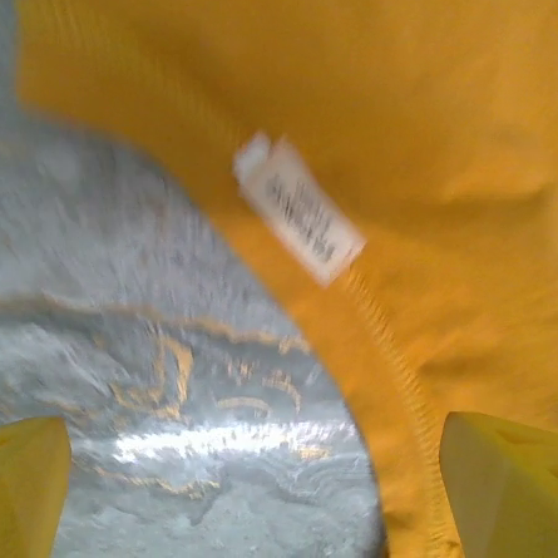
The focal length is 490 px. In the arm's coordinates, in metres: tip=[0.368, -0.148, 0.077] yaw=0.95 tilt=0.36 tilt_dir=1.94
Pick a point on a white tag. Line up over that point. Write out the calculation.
White tag: pixel (277, 182)
Going straight down, the gripper lands at: (215, 351)
Offset right in the picture ≈ 0.018 m
Offset up in the picture ≈ 0.049 m
Picture right, in the arm's axes = (cos(yaw), sin(yaw)) = (cos(0.95), sin(0.95)) = (0.582, 0.813)
Picture up, in the arm's axes = (-sin(yaw), cos(yaw)) = (-0.813, 0.582)
Move = offset right * picture right + offset up * picture up = 0.018 * (0.582, 0.813) + 0.049 * (-0.813, 0.582) = (-0.029, 0.043) m
New position = tip + move = (0.368, -0.148) + (-0.029, 0.043) = (0.339, -0.105) m
Length of the move = sqrt((-0.029)^2 + 0.043^2) = 0.052 m
Lined up before moving (within 0.02 m)? 0.052 >= 0.02, so no
